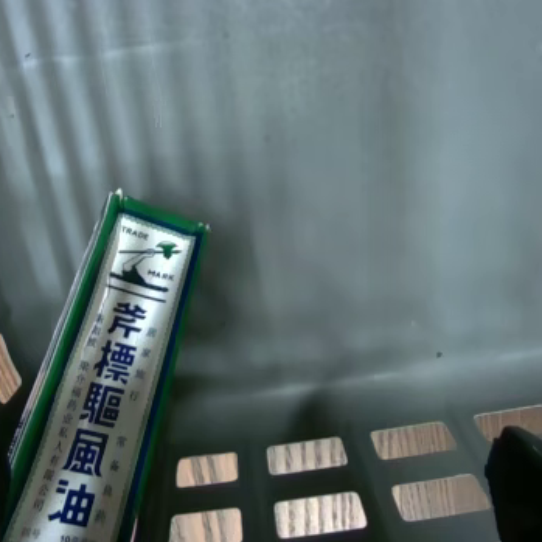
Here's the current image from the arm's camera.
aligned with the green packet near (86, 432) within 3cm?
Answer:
nope
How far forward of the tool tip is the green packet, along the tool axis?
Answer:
2.2cm
